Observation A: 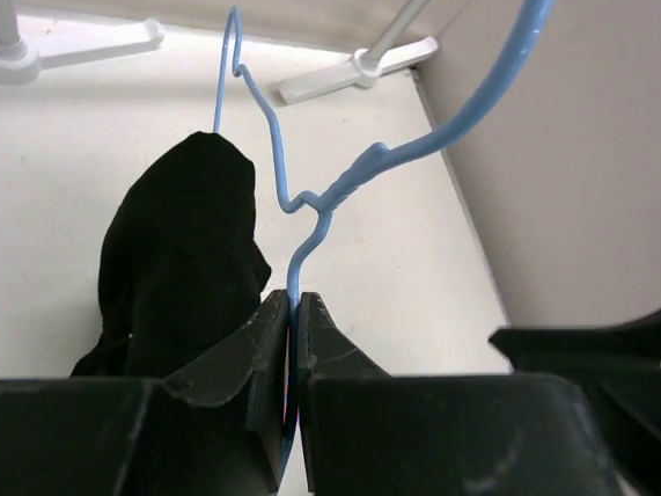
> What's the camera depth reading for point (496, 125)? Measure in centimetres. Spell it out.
seventy-six centimetres
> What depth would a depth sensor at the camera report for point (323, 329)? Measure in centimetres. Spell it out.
eleven centimetres
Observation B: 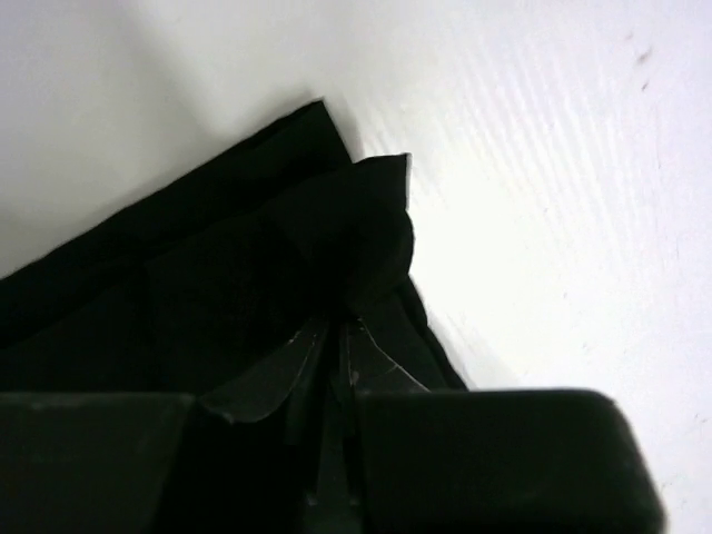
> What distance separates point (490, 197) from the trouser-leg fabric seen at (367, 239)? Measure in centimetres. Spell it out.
five centimetres
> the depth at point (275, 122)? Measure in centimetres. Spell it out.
thirteen centimetres
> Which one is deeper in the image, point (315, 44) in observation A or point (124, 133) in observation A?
point (315, 44) in observation A
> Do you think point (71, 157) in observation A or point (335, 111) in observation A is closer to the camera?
point (71, 157) in observation A
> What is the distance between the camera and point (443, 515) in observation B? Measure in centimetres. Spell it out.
three centimetres
